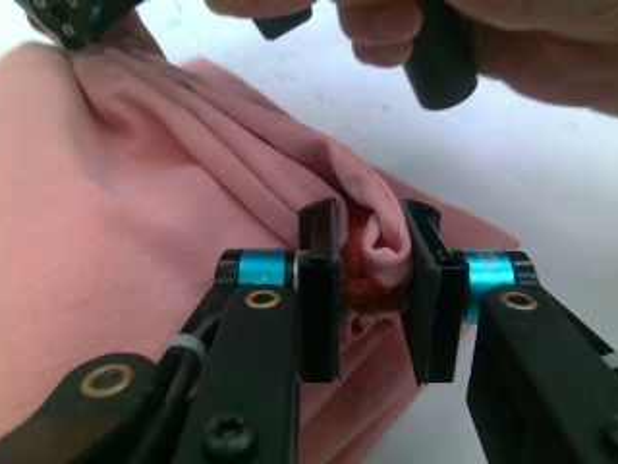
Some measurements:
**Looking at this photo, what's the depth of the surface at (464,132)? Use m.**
Maybe 0.206 m.

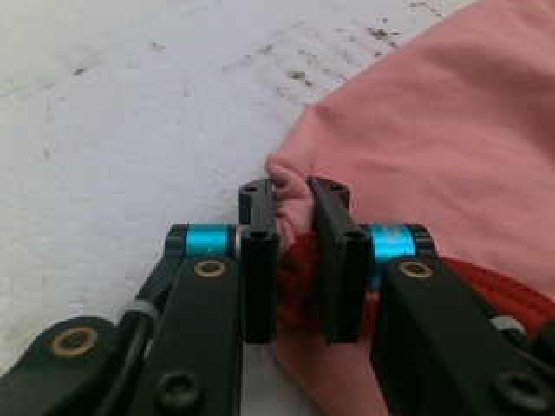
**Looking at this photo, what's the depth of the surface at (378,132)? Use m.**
Maybe 0.117 m.

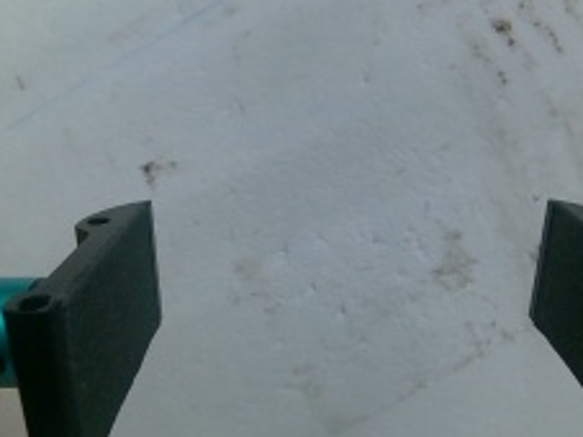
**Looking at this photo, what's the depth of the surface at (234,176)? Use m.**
Maybe 0.205 m.

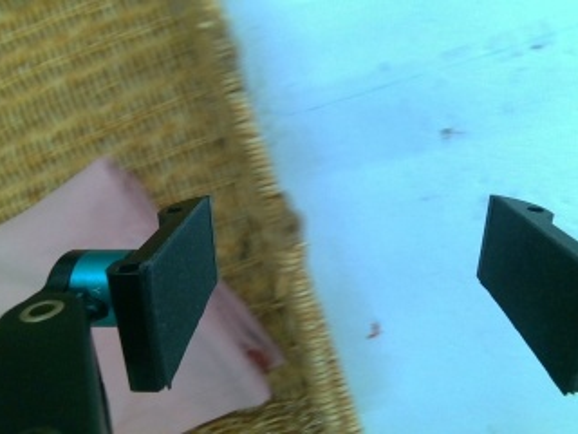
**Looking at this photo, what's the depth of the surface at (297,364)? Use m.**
Maybe 0.258 m.

